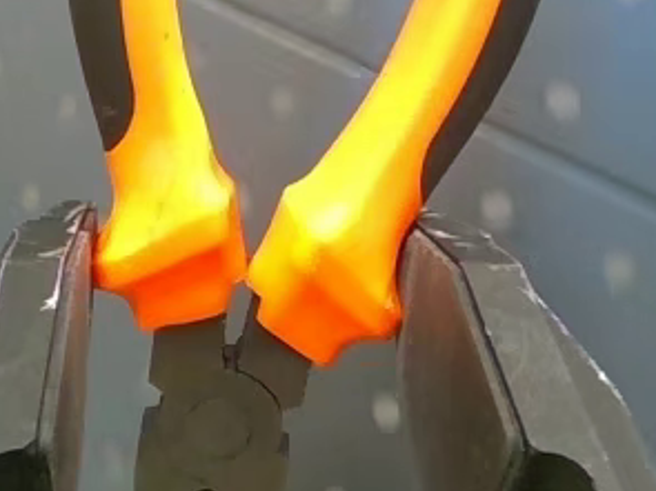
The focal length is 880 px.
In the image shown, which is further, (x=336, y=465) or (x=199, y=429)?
(x=336, y=465)

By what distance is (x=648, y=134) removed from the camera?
176mm

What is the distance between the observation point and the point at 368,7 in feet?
0.612

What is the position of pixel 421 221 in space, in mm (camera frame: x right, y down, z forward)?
(13, -4, 133)

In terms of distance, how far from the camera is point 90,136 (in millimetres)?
205

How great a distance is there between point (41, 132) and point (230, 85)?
5.1 cm

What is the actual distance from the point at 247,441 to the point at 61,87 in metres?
0.108

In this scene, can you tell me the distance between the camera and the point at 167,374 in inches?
5.32

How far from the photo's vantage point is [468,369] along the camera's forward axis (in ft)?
0.360

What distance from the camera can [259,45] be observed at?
0.193 metres

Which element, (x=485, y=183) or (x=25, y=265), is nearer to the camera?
(x=25, y=265)

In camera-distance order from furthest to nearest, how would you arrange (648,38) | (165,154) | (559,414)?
(648,38)
(165,154)
(559,414)

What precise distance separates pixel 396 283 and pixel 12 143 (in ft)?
0.392

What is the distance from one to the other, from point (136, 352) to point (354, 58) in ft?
0.278

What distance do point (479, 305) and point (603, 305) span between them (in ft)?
0.251

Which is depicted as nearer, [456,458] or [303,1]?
[456,458]

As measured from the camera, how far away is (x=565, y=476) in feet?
0.313

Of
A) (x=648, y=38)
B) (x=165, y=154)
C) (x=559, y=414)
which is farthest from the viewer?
(x=648, y=38)

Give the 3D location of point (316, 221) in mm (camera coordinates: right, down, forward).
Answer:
(-2, -4, 126)

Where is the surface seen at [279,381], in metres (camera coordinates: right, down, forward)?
(-0.008, 0.021, 0.139)

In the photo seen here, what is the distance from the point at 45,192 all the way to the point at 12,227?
14mm

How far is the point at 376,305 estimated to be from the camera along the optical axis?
132mm

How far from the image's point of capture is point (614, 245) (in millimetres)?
179
